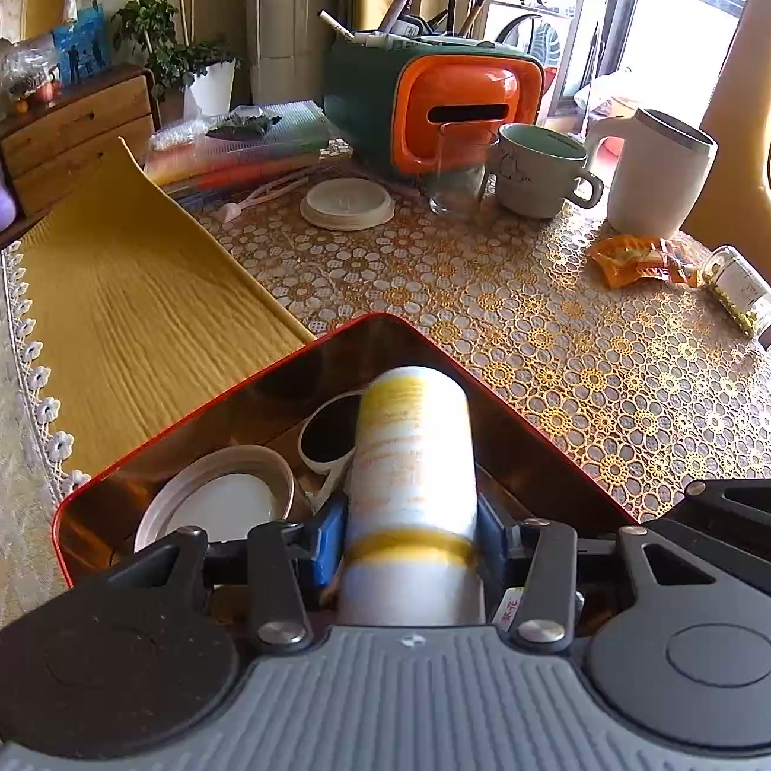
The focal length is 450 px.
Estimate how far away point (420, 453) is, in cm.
12.9
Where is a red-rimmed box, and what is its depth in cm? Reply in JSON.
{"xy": [507, 414], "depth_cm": 18.1}
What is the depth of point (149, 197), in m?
0.315
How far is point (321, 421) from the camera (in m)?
0.211
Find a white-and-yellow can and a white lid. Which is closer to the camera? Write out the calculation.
White-and-yellow can: pixel (411, 475), depth ≈ 12.3 cm
White lid: pixel (221, 505), depth ≈ 16.3 cm
Compare the depths: 12.3 < 16.3
Answer: white-and-yellow can
